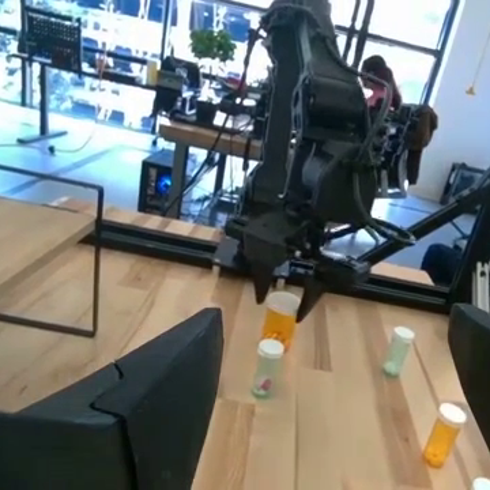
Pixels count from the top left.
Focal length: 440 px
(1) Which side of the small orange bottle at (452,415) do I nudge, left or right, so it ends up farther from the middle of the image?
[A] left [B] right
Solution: A
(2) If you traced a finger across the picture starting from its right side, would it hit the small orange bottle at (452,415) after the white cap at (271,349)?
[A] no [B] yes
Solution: A
